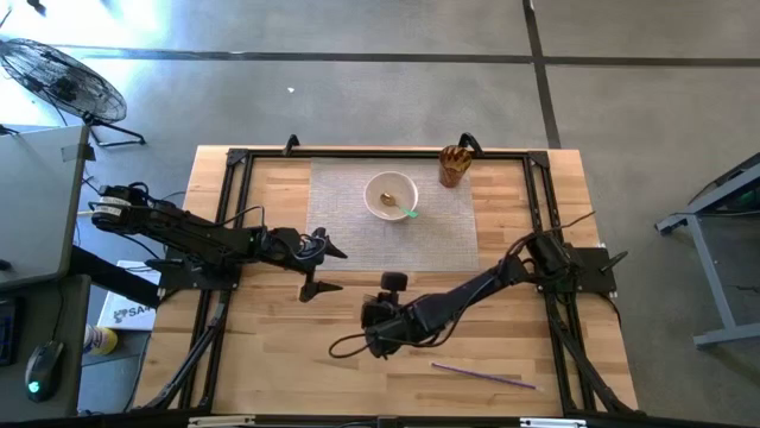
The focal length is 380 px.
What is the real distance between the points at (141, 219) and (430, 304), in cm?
58.4
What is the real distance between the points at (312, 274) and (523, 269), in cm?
47.1
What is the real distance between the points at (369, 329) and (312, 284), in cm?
18.6
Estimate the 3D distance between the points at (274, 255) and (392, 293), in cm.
28.1
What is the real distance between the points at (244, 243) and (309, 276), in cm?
17.0
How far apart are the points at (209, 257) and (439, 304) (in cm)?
54.9
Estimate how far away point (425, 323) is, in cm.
72.5
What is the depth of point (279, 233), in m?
0.806
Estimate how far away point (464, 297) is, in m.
0.704
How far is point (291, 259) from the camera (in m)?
0.876
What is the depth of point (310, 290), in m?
0.858
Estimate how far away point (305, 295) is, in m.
0.856
